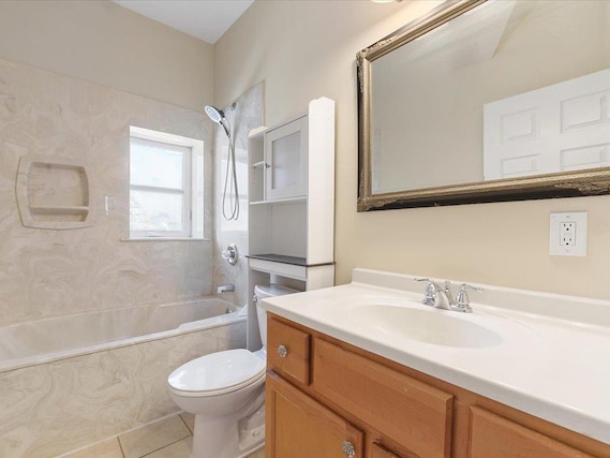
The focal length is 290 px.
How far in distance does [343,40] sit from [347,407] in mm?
1551

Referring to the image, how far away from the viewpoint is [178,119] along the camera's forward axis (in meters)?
2.44

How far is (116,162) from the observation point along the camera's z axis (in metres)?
2.13

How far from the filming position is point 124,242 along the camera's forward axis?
85.7 inches

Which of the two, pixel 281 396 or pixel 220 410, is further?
pixel 220 410

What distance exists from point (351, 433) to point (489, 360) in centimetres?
38

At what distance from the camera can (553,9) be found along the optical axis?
859 mm

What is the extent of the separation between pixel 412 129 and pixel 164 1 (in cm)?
215

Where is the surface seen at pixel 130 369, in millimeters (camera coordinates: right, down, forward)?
(-967, 775, 1540)

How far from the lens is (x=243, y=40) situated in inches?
86.9

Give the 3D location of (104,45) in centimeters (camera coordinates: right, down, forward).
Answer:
(-151, -138, 209)

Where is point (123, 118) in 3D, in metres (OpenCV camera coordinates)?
(-1.41, -0.86, 2.16)

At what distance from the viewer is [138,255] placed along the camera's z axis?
2247 millimetres

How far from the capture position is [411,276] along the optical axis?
1.15 metres

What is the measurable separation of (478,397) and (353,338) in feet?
0.89

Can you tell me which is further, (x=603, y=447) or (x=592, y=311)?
(x=592, y=311)

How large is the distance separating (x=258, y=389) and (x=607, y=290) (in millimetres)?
1363

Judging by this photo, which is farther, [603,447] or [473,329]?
[473,329]

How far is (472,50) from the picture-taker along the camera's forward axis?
1.02m

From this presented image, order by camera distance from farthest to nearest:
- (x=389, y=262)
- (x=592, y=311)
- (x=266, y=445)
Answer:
(x=389, y=262) > (x=266, y=445) > (x=592, y=311)

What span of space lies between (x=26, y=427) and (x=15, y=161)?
1553 millimetres

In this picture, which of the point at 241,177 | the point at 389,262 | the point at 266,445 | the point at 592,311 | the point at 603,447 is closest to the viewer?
the point at 603,447

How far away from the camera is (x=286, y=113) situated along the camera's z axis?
1783 mm
